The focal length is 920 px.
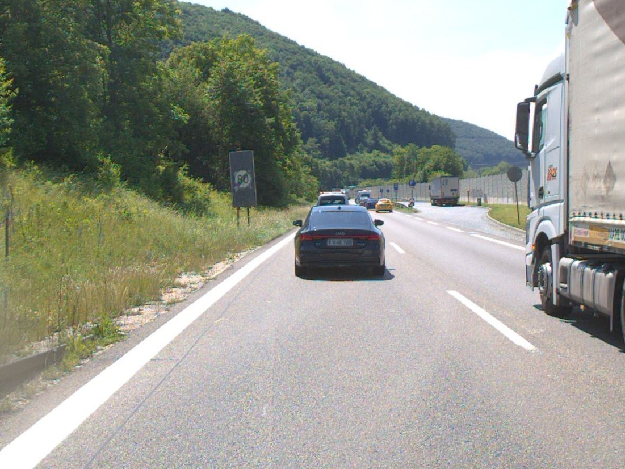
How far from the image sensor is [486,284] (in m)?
17.1

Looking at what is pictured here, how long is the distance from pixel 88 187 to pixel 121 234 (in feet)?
21.7

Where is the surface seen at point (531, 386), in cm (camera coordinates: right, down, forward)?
(186, 122, 781)

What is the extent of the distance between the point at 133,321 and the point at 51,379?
442 cm

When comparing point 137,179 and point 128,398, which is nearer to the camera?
point 128,398

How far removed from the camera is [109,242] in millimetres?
24131

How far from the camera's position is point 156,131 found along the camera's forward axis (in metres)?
45.2

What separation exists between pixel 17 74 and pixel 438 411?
30.5 m

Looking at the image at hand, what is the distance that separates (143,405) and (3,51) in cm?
3138

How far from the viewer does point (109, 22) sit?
44.4 metres

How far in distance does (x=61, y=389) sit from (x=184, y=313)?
518cm

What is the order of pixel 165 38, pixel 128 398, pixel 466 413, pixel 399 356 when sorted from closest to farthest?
pixel 466 413 → pixel 128 398 → pixel 399 356 → pixel 165 38

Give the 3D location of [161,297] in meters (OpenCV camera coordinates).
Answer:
(-2.46, 0.98, 15.01)

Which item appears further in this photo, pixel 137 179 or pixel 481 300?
pixel 137 179

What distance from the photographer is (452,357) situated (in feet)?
29.9

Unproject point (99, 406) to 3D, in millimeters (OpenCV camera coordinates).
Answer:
(-1605, 1238, 6983)

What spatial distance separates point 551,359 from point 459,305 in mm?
4564

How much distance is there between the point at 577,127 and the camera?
440 inches

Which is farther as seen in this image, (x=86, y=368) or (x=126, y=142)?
(x=126, y=142)

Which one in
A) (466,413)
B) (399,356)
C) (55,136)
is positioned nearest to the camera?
(466,413)

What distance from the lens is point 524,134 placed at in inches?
512

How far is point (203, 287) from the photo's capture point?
16953mm

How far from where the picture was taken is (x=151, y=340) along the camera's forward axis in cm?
1027
